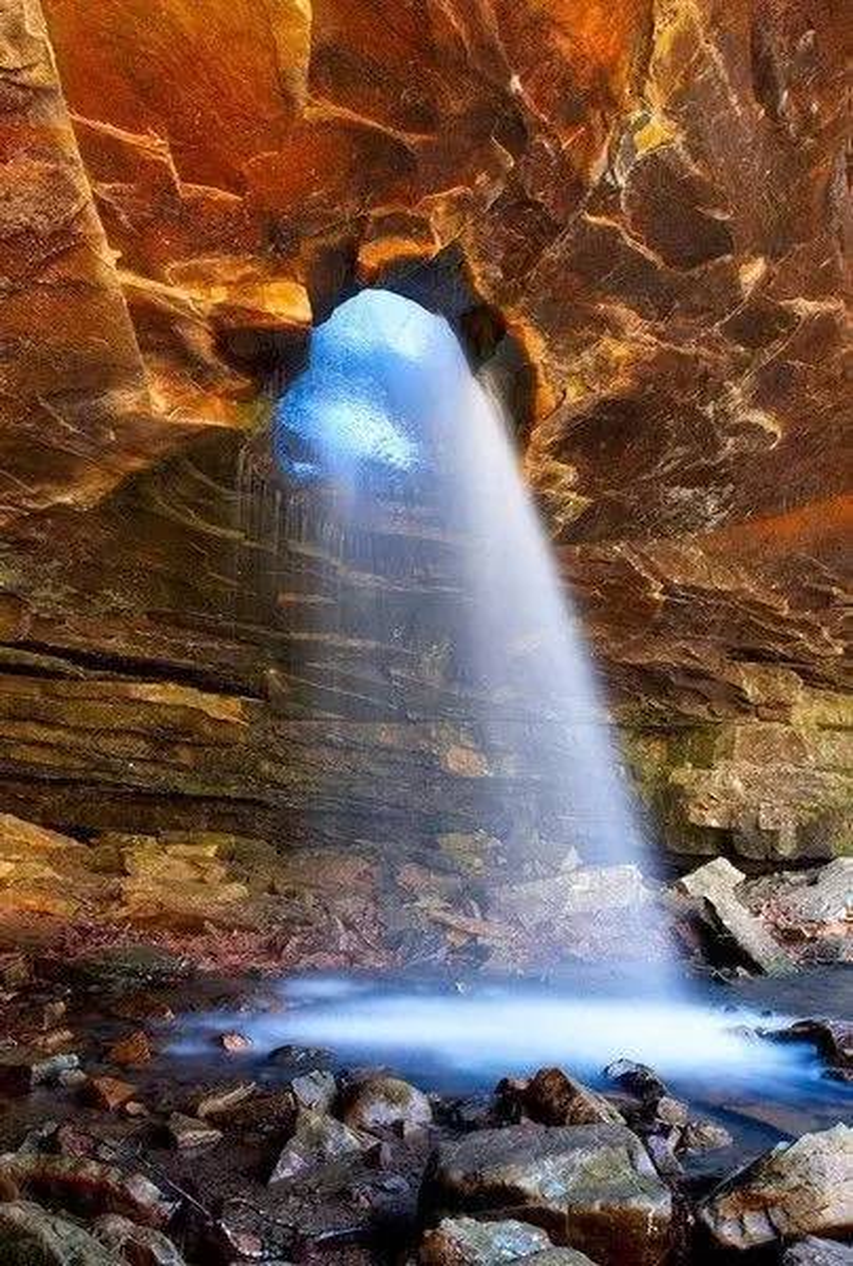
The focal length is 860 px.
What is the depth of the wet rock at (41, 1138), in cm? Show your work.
Edges: (17, 1149), (59, 1127)
Actual span ≈ 27.9 cm
Span in pixels = √((59 − 17)² + (1149 − 1127)²) = 47 px
Distance = focal length × actual span ÷ span in pixels = 860 × 27.9 ÷ 47 = 510.5 cm
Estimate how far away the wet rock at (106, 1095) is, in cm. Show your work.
Edges: (83, 1083), (133, 1100)
Actual span ≈ 35.7 cm
Span in pixels = √((133 − 83)² + (1100 − 1083)²) = 53 px
Distance = focal length × actual span ÷ span in pixels = 860 × 35.7 ÷ 53 = 579.3 cm
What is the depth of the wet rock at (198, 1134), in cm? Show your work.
Edges: (167, 1123), (220, 1140)
Actual span ≈ 33.8 cm
Span in pixels = √((220 − 167)² + (1140 − 1123)²) = 56 px
Distance = focal length × actual span ÷ span in pixels = 860 × 33.8 ÷ 56 = 519.1 cm
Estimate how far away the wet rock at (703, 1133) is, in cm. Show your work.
Edges: (680, 1136), (731, 1136)
Actual span ≈ 32.5 cm
Span in pixels = 731 − 680 = 51 px
Distance = focal length × actual span ÷ span in pixels = 860 × 32.5 ÷ 51 = 548.0 cm
